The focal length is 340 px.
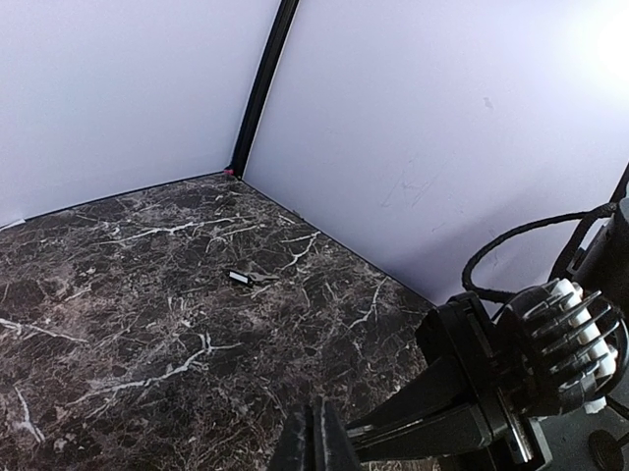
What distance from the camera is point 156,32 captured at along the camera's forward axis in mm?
490

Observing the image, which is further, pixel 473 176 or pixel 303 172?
pixel 303 172

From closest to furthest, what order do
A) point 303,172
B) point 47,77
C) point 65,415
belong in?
1. point 65,415
2. point 47,77
3. point 303,172

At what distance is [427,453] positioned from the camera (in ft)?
0.374

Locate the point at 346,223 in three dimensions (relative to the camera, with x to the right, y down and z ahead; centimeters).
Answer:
(9.2, -3.2, 78.0)

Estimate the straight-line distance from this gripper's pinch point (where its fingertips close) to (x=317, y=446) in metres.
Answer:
0.024

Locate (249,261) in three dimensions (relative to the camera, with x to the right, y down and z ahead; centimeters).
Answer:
(-9.6, 4.1, 55.9)

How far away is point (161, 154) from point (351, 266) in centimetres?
46.4

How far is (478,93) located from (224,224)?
547 millimetres

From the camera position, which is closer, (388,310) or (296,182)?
(388,310)

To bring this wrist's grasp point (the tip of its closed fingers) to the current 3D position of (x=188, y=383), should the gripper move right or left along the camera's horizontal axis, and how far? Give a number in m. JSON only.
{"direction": "left", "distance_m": 0.135}

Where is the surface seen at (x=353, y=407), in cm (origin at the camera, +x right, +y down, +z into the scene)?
(5.8, 21.2, 38.1)

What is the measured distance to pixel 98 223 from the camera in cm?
50.0

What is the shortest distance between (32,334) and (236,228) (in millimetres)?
409

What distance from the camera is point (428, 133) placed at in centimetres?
61.9

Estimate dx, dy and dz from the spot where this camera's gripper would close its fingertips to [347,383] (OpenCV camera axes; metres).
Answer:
(0.051, 0.137, 0.318)

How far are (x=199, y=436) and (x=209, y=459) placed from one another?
2.8 centimetres

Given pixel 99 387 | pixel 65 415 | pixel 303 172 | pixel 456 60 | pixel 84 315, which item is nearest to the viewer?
pixel 65 415

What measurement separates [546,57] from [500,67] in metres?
0.096

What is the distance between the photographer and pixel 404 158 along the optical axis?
26.08 inches

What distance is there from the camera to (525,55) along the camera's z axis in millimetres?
466

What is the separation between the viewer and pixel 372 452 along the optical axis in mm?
120

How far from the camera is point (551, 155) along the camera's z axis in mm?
495

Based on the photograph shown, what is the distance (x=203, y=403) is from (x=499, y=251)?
590 millimetres

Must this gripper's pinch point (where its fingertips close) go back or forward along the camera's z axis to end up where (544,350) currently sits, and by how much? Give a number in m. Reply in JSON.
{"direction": "back", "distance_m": 0.028}

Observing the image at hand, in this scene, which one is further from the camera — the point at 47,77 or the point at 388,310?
the point at 388,310

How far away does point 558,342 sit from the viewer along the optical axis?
63 mm
